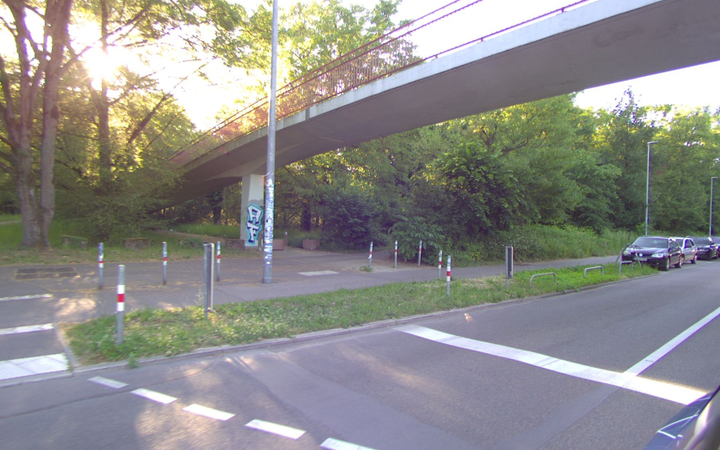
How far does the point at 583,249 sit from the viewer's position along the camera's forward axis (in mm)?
23931

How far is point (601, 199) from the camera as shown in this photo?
3017 cm

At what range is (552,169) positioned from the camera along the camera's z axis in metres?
18.3

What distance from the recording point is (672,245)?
19.1 metres

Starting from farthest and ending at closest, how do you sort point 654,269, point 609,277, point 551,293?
point 654,269
point 609,277
point 551,293

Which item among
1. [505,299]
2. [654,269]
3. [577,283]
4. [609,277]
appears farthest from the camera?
[654,269]

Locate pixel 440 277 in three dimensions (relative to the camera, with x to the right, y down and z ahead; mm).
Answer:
(2336, 1397, 11461)

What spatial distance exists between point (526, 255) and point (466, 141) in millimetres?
5972

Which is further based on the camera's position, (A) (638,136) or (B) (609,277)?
(A) (638,136)

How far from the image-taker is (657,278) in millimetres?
14559

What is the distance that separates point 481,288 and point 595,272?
19.5ft

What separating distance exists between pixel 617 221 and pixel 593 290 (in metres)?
24.0

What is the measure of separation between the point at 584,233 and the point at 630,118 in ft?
71.0

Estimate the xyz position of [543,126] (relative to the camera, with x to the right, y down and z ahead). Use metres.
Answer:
(8.52, -4.27, 18.99)

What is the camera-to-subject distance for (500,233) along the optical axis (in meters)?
17.0

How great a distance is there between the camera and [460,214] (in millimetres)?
16733

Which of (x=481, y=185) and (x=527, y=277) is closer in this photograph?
(x=527, y=277)

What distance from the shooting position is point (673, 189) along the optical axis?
43.9 m

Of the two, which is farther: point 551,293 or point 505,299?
point 551,293

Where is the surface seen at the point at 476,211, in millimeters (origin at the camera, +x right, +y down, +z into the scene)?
(4868, -516, 16768)

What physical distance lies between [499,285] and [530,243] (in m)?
10.2

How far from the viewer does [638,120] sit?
134 ft

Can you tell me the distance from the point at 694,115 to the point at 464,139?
38.1 metres
